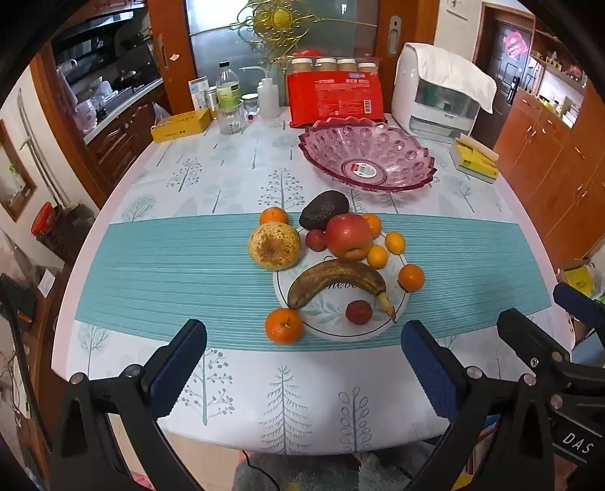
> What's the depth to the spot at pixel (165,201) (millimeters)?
418 millimeters
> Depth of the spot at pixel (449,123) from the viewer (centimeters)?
49.0 centimeters
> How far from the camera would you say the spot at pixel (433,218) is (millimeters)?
389 millimeters
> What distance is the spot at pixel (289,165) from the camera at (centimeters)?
46.7 centimeters
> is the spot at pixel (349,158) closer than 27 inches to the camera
yes
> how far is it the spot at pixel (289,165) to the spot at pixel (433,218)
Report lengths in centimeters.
31.2 centimeters
